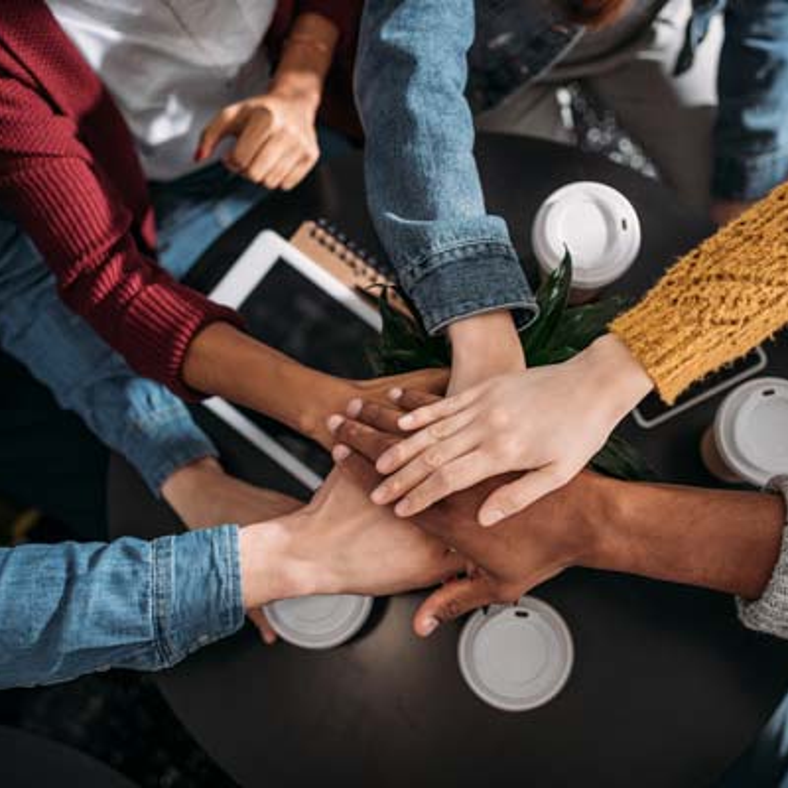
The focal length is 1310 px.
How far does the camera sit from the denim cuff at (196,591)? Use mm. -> 1009 millimetres
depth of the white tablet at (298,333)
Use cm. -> 114.4 centimetres
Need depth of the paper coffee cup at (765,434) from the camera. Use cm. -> 105.5 centimetres
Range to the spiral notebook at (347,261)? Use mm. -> 1157 millimetres
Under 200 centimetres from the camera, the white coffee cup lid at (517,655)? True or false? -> true
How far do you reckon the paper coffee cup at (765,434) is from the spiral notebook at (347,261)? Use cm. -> 39.0 centimetres
